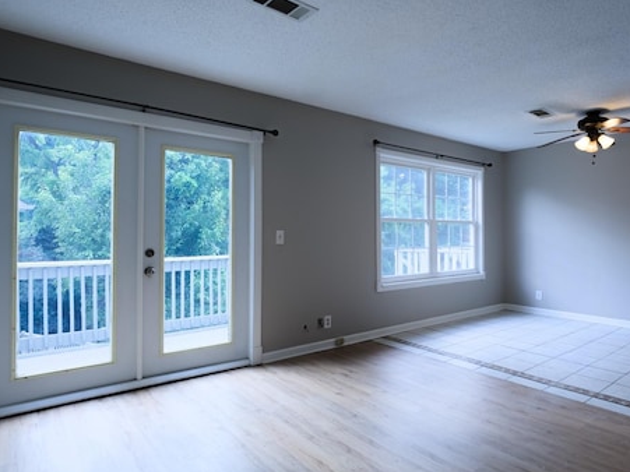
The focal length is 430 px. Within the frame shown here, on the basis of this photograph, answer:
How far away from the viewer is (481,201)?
20.4ft

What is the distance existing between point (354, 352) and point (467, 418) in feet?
5.61

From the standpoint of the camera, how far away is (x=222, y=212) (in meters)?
3.96

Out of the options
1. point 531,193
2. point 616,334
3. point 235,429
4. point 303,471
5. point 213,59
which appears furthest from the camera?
point 531,193

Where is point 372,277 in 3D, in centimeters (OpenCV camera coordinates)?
(68, 48, 493)

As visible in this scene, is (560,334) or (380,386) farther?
(560,334)

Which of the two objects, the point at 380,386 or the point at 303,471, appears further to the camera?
the point at 380,386

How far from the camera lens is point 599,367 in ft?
11.9

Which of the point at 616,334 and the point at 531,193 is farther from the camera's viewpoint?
the point at 531,193

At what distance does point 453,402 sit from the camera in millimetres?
3031

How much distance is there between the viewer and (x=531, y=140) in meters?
5.66

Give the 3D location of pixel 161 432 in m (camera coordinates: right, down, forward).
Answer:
(-0.92, 1.20, 2.78)

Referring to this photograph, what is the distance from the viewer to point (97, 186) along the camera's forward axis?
342 cm

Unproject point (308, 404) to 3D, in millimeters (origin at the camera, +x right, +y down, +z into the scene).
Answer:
(-35, 1203, 3113)

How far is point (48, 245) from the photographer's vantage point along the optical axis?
10.7 feet

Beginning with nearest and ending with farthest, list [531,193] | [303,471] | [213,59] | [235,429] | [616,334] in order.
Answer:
[303,471] < [235,429] < [213,59] < [616,334] < [531,193]

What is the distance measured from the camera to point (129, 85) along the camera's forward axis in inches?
137

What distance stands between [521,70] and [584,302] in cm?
383

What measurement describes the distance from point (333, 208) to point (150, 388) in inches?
92.4

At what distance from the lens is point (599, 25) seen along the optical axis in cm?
250

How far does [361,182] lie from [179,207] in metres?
2.01

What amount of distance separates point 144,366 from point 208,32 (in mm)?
2552

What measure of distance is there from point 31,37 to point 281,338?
303 cm
